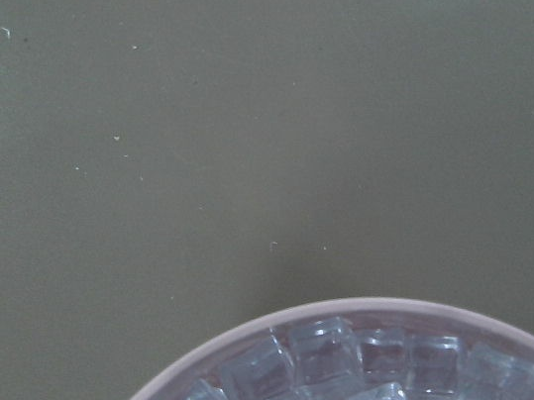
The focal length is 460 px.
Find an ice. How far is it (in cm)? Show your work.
Position in the image: (434, 357)
Opposite edges: (408, 373), (456, 376)
Span in pixels = sqrt((456 - 408)^2 + (376 - 373)^2) = 48 px
Real span ≈ 1.7 cm
Depth = focal length * real span / span in pixels = 460 * 1.7 / 48 = 16.3 cm
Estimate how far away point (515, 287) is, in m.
0.227
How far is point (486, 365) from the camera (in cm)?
16.0
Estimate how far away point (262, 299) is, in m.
0.226
